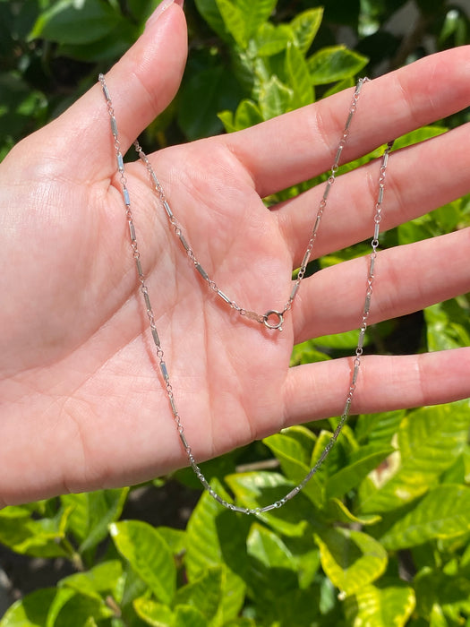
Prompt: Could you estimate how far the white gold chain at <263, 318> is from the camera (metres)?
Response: Approximately 0.311 m.

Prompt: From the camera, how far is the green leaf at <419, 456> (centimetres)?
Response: Approximately 31.1 cm.

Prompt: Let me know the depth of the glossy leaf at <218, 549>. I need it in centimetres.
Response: Approximately 31.4 cm.

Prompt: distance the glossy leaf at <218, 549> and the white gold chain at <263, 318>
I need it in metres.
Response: Approximately 0.076 m.

